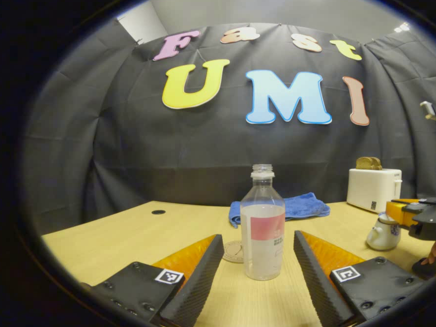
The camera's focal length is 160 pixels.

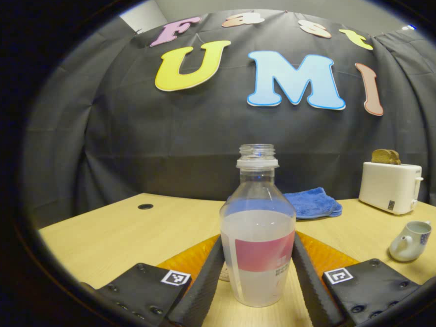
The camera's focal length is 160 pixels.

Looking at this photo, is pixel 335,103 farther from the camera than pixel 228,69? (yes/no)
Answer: No.
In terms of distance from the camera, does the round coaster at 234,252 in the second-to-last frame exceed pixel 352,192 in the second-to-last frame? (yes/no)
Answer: No.
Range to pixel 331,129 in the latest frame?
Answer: Roughly 46 cm.
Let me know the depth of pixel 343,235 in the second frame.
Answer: Roughly 24 cm.
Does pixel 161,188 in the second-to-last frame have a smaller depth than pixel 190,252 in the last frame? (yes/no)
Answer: No.
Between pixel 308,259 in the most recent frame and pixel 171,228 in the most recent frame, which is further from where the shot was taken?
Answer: Pixel 171,228 in the most recent frame.
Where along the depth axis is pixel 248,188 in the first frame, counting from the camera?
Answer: Roughly 64 cm.
